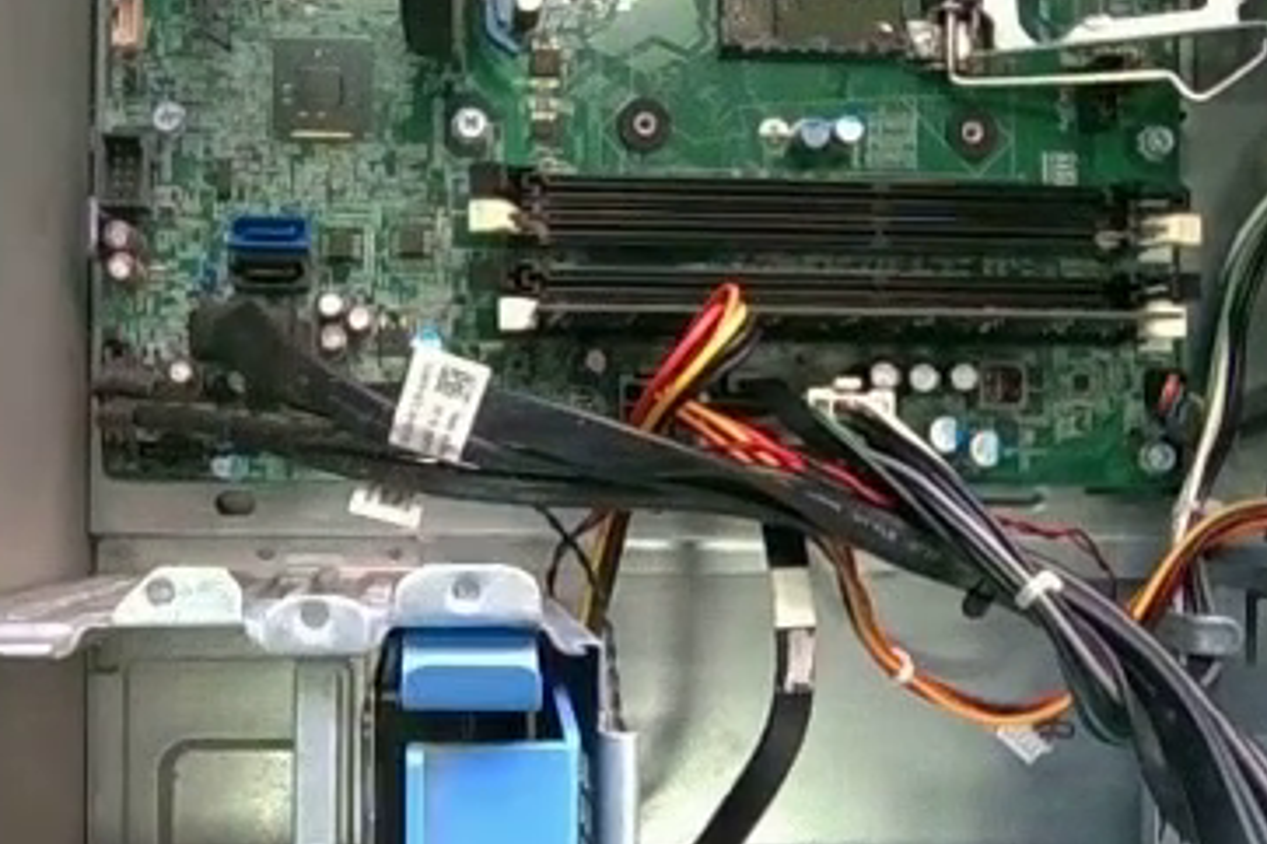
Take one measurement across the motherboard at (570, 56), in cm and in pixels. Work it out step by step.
True size ≈ 22.3 cm
Edges: (103, 56), (1107, 56)
Size in pixels = 1107 - 103 = 1004 px
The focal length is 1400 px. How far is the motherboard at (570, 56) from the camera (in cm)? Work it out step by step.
Distance = focal length · true size / size in pixels = 1400 · 22.3 / 1004 = 31.1 cm
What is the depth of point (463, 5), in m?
0.258
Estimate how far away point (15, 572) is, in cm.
24.5
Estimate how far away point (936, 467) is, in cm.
26.0
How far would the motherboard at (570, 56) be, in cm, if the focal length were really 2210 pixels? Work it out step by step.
Distance = focal length · true size / size in pixels = 2210 · 22.3 / 1004 = 49.1 cm
